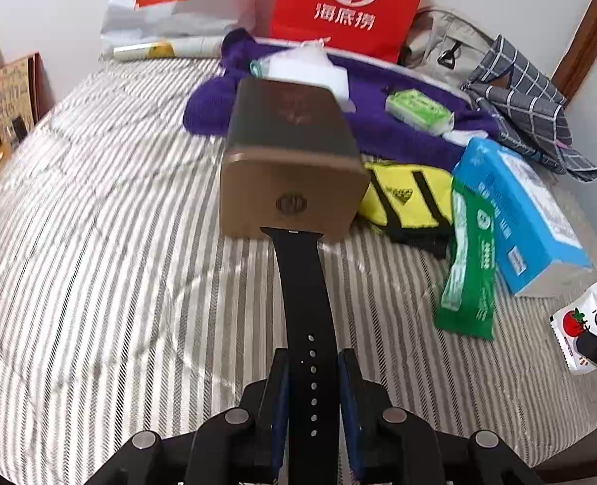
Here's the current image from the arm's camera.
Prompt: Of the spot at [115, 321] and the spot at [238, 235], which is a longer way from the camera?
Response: the spot at [238, 235]

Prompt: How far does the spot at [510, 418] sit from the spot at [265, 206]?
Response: 0.22 meters

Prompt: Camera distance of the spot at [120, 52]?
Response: 0.35 meters

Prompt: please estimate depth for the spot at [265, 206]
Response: 0.17 meters

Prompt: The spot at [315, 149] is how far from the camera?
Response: 0.16 meters

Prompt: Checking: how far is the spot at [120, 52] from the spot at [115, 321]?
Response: 0.44 meters

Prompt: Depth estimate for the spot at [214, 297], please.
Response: 0.17 meters

